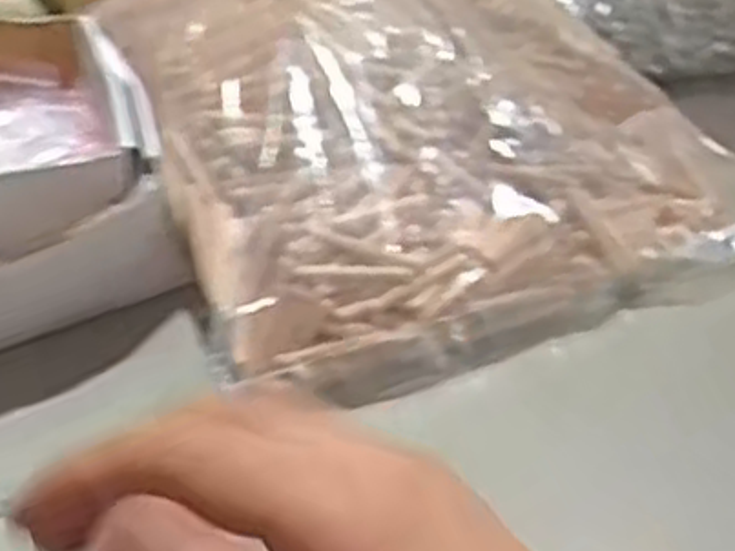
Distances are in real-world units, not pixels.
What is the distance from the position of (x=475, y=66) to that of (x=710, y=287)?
0.490 feet

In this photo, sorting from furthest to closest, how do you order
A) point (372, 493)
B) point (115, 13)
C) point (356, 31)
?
1. point (115, 13)
2. point (356, 31)
3. point (372, 493)

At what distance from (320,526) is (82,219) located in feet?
1.012

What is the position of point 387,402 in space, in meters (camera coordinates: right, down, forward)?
(0.009, 0.054, 0.501)

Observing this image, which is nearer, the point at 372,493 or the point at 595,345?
the point at 372,493

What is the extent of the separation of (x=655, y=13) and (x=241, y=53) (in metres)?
0.265

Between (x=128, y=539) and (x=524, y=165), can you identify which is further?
(x=524, y=165)

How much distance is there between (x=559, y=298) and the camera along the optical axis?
20.56 inches

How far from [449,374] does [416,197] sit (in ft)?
0.264

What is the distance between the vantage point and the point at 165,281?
1.755ft

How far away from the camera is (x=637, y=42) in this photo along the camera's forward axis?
680 mm

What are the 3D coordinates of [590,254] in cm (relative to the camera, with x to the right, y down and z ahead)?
(10.0, -0.9, 53.5)

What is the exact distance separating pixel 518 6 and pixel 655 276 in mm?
165

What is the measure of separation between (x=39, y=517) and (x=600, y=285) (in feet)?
1.055

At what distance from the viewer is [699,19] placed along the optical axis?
68.2 cm

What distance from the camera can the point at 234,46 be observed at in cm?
57.5

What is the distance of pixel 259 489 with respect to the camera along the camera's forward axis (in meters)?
0.248

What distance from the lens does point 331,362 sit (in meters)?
0.498

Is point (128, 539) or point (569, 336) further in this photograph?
point (569, 336)

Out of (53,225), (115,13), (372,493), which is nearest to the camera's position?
(372,493)

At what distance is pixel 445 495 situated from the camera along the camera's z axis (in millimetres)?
251

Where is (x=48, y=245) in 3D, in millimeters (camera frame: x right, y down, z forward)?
(-134, -12, 514)

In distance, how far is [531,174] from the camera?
54.7cm
